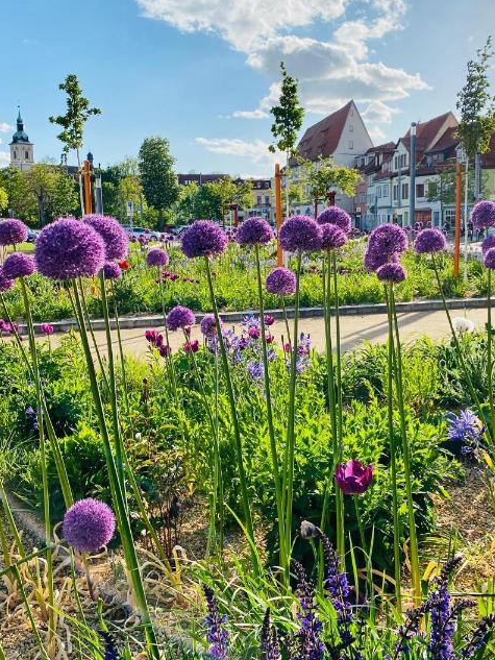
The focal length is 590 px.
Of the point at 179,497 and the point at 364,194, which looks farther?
the point at 364,194

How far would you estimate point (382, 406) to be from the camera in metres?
4.08

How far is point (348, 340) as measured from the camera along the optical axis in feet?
27.2

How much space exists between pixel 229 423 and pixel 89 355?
86.7 inches

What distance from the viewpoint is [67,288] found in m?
1.50

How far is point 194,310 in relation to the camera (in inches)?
444

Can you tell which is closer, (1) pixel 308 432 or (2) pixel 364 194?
(1) pixel 308 432

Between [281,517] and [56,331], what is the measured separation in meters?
8.25

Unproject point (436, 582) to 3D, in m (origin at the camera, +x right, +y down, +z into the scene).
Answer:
(0.45, 0.60, 1.45)

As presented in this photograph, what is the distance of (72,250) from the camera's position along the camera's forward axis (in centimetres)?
142

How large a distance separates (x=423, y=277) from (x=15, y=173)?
63.9m

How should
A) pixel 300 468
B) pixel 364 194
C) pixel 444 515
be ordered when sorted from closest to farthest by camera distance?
pixel 300 468 → pixel 444 515 → pixel 364 194

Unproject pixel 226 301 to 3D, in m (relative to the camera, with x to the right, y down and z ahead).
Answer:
(-0.40, -0.55, 11.35)

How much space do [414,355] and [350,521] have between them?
289 cm

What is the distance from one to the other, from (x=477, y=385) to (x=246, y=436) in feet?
7.46

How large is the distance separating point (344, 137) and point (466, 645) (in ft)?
246

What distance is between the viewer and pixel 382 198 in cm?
6531

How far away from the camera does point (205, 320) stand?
11.9 feet

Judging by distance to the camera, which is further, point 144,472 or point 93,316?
point 93,316

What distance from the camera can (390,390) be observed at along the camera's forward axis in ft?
6.74

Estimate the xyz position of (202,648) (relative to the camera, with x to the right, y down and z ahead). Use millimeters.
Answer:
(-129, 914, 1747)

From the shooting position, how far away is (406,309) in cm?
1113

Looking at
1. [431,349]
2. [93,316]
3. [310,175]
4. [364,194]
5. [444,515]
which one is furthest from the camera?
[364,194]
